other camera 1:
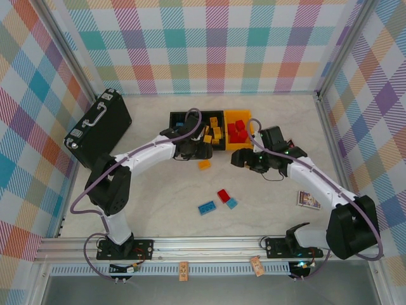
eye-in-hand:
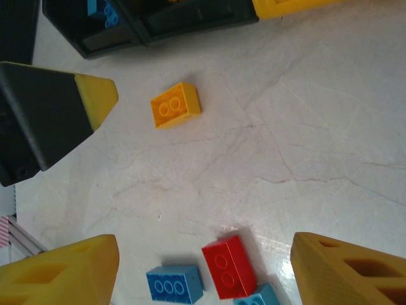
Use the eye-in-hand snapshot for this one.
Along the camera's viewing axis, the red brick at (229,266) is 218 mm out.
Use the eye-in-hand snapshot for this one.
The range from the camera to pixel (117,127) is 339 mm.
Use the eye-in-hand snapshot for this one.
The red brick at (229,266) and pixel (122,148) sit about 206 mm from each other.
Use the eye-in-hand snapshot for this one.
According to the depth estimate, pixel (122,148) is 337 mm from the camera.
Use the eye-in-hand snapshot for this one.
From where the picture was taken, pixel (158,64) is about 284 mm away.
